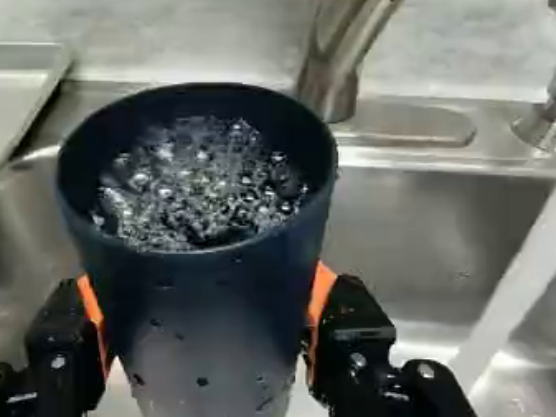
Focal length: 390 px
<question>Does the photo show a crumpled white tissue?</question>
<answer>no</answer>
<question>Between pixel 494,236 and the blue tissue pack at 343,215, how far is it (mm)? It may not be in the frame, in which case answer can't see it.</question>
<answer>can't see it</answer>
